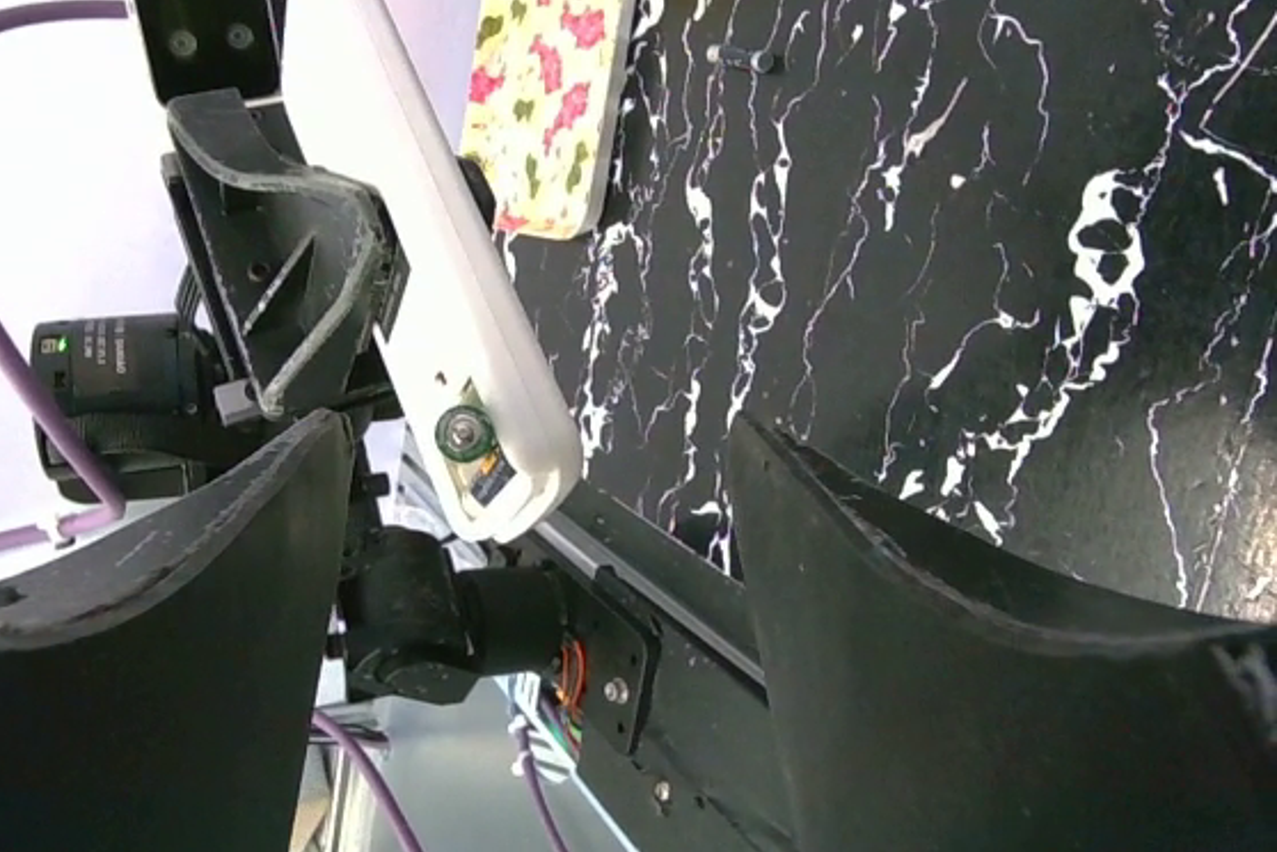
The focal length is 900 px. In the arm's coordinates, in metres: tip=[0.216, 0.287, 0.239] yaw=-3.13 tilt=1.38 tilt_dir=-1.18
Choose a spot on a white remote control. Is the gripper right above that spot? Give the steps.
White remote control: pixel (470, 374)
Where the gripper would land: (1252, 485)
Offset right in the image ≈ -0.023 m
Offset up in the image ≈ 0.015 m
Image right, in the arm's axes = (cos(yaw), sin(yaw)) = (cos(-3.13), sin(-3.13)) = (-1.000, -0.012)
Image up, in the arm's axes = (-sin(yaw), cos(yaw)) = (0.012, -1.000)
Move = offset right · image right + offset up · image up = -0.023 · (-1.000, -0.012) + 0.015 · (0.012, -1.000) = (0.023, -0.015) m
Target = tip + move = (0.216, 0.287) + (0.023, -0.015) = (0.239, 0.272) m
Distance to move = √(0.023² + (-0.015)²) = 0.027 m
Lined up (within 0.02 m)? 0.027 ≥ 0.02, so no
